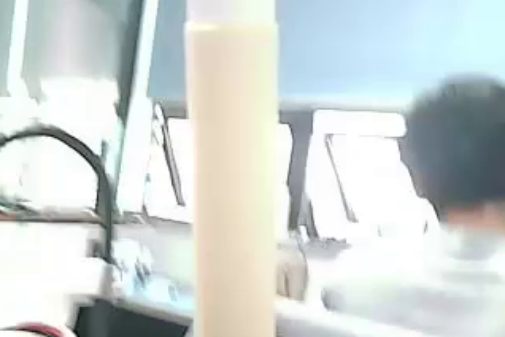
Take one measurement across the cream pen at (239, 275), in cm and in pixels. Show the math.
True size ≈ 1.3 cm
Edge pixels: (196, 275), (275, 275)
Size in the image = 275 - 196 = 79 px
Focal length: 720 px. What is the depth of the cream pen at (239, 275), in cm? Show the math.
Depth = focal length · true size / size in the image = 720 · 1.3 / 79 = 11.8 cm
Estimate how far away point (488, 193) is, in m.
0.903
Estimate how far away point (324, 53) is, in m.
2.529
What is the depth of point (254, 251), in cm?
11.7
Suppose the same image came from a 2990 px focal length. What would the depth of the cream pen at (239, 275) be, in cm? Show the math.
Depth = focal length · true size / size in the image = 2990 · 1.3 / 79 = 49.2 cm
